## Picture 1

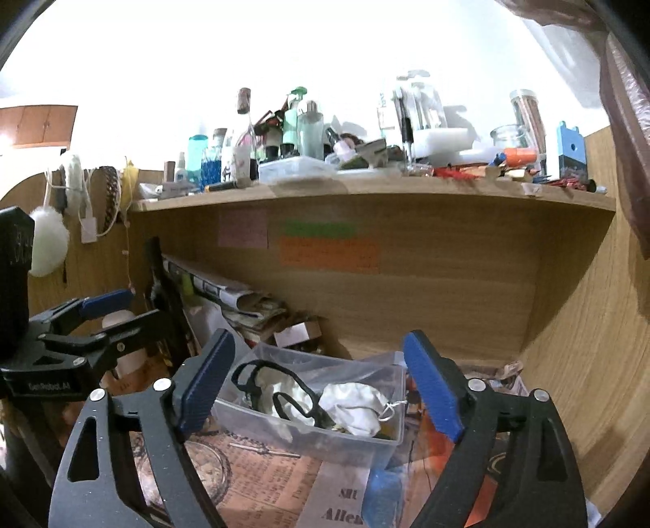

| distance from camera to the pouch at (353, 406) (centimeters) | 25.4 |
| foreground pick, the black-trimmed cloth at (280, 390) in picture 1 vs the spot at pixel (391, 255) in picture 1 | black-trimmed cloth at (280, 390) in picture 1 |
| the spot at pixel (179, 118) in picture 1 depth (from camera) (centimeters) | 57.3 |
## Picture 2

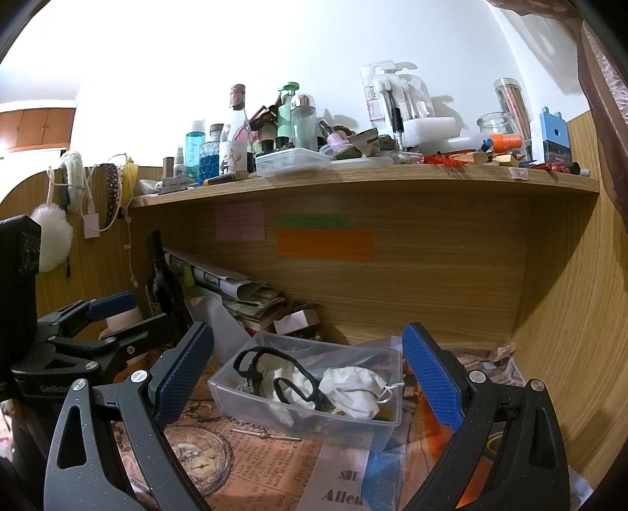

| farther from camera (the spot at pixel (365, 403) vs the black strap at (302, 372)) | black strap at (302, 372) |
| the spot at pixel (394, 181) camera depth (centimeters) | 22.6 |
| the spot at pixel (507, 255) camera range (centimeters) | 34.7 |
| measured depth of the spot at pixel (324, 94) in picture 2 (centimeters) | 43.1 |
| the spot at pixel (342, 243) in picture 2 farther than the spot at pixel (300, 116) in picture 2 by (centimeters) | 12.9 |
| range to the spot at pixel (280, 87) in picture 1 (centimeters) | 45.4 |
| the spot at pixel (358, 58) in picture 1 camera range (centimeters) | 38.2 |
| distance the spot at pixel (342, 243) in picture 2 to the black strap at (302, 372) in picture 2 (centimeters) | 25.3 |
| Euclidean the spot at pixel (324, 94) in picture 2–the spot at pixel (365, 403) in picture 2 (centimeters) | 54.3 |
